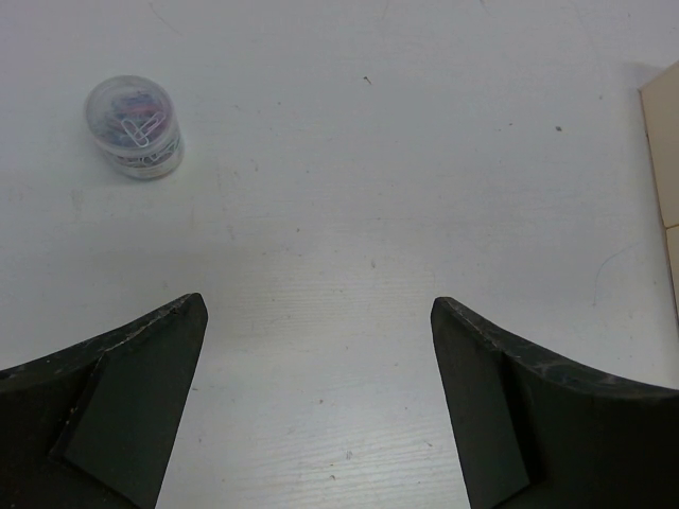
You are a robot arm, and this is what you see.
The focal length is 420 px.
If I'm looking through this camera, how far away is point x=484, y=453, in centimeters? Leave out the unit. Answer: 10.0
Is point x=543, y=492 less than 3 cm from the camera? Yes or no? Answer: No
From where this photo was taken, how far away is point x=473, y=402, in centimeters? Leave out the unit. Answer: 10.7
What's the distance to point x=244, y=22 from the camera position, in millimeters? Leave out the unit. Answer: 380
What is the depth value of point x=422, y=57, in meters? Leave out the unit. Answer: 0.411
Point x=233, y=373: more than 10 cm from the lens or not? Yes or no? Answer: Yes
